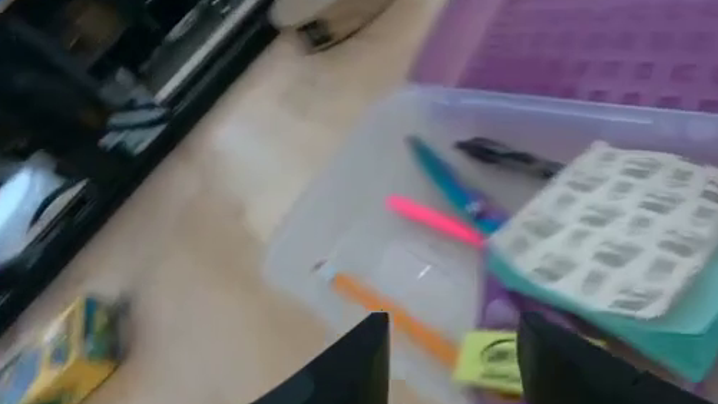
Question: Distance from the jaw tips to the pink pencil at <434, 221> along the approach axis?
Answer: 12.8 cm

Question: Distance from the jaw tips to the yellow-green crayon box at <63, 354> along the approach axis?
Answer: 17.9 cm

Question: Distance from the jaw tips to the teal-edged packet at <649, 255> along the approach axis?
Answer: 4.2 cm

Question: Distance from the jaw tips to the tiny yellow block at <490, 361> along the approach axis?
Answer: 4.1 cm

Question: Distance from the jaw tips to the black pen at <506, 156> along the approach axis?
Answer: 13.6 cm

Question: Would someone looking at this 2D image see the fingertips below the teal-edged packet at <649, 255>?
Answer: yes

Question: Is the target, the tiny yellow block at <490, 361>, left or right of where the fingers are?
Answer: right

